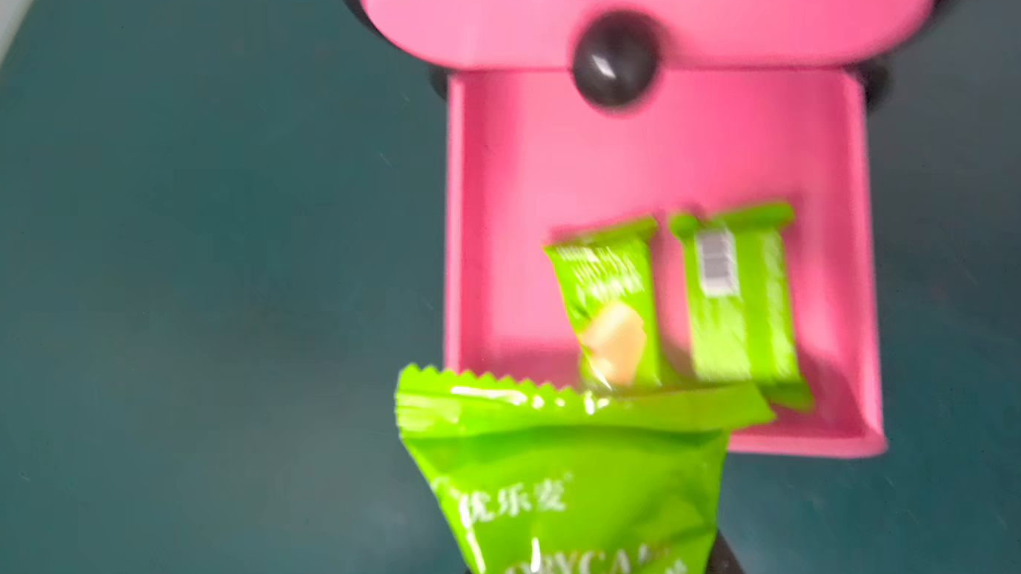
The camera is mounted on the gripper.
Pick the nearer of the green packet near (x=736, y=270) and the black knob near (x=617, y=51). Answer: The black knob.
For the black knob near (x=617, y=51), is its width over 1 centimetre? (yes/no) Answer: Yes.
Estimate the real-world distance between the green packet near (x=736, y=270) and the black knob near (x=617, y=51). Give it in centimetres. Answer: About 8.9 centimetres.
